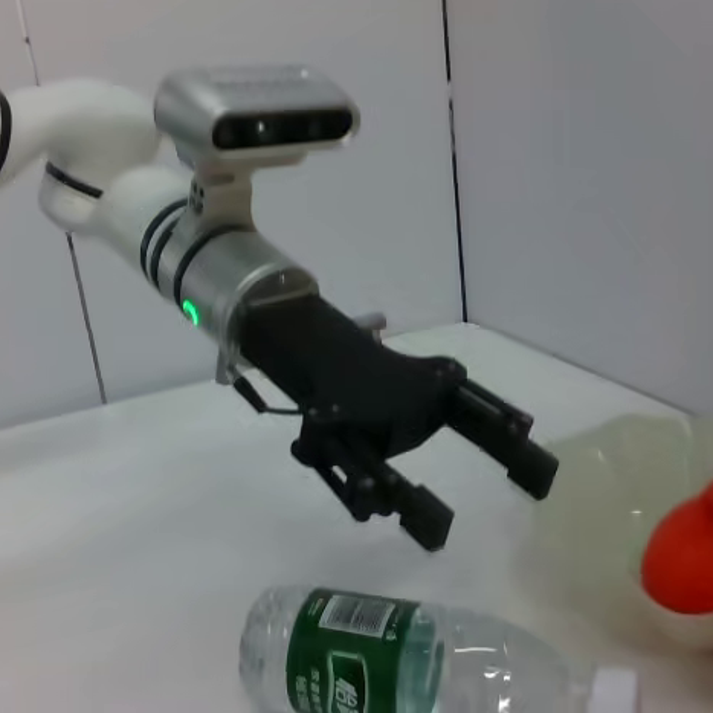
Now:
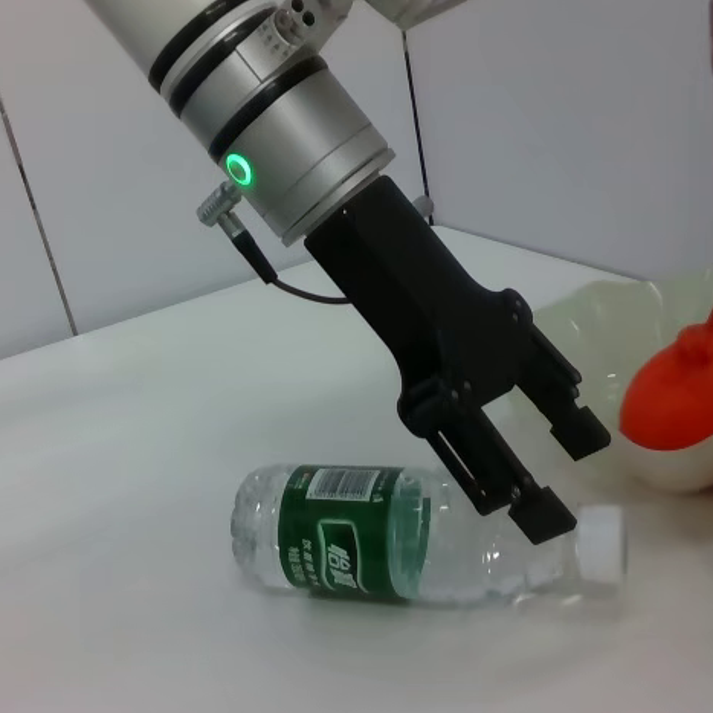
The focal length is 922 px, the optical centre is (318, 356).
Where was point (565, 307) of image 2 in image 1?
[591, 438]
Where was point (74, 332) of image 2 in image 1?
[102, 399]
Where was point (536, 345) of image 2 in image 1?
moved
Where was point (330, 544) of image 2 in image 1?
[338, 678]
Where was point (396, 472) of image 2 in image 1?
[411, 609]
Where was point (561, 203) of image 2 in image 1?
[596, 320]
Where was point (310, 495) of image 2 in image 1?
[323, 623]
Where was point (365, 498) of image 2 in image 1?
[378, 634]
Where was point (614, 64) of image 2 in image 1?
[659, 195]
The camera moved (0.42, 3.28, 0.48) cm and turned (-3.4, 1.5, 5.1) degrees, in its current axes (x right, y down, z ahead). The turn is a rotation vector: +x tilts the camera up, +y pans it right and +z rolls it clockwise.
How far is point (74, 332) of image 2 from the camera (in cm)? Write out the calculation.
In image 1: (102, 399)
Lens distortion: small
Without the rotation = (102, 399) rotated by (3.4, -1.5, -5.1) degrees = (79, 365)
Shift in y = 365 − 332 = 33 px
Pixels from centre = 365 − 356 = 9 px
Depth = (focal length × move down − pixels from centre × move ahead) / shift = (922 × 3.28 − 9 × 0.48) / 33 = (3024.16 − 4.32) / 33 = 3019.84 / 33 = 91.5 cm
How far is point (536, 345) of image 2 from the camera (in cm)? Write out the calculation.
In image 1: it moved, so can't triangulate
Depth ≈ 36.3 cm
